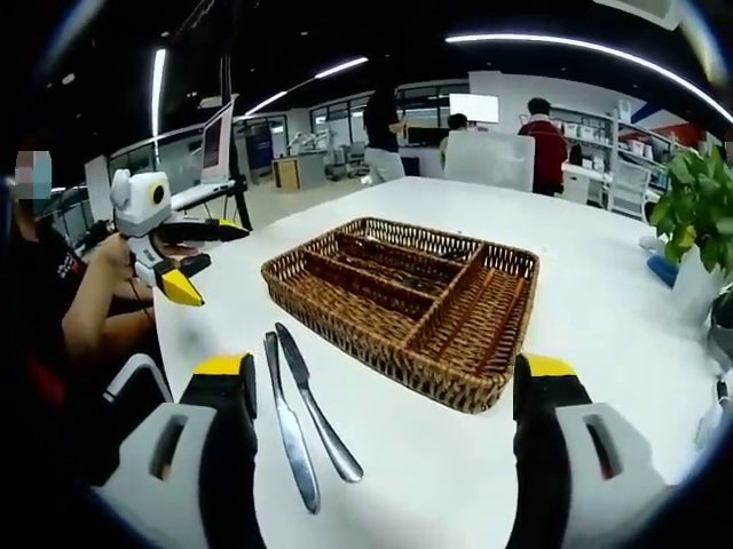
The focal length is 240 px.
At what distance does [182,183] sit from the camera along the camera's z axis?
4091 mm

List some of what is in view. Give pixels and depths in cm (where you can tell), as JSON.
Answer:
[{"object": "rough woven wicker tray", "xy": [458, 343], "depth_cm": 24.8}, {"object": "smooth matt tabletop", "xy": [596, 321]}, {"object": "brown compartmented tray", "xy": [403, 303], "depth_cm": 28.9}, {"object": "knives", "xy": [294, 447], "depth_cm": 15.1}]

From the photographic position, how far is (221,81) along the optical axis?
20.83 inches

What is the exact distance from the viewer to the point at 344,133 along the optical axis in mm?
5181

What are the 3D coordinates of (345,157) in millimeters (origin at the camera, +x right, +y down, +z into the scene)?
(-751, -2204, 5074)

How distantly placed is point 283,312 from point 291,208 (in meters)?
3.39

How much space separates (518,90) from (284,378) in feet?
16.58

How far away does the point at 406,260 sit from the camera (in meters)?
0.37

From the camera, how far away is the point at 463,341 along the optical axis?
0.25 metres

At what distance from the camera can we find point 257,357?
246 mm

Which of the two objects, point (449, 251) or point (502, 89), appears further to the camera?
point (502, 89)

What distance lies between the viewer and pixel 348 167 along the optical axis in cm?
506.7

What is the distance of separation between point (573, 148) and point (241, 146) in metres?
7.07

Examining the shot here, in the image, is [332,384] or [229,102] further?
[229,102]

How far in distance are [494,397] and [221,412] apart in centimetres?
19.8

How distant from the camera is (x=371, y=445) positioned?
15.7 centimetres

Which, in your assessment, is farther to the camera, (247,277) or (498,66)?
(498,66)

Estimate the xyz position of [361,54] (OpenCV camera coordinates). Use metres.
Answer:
(-0.308, -3.507, 3.130)
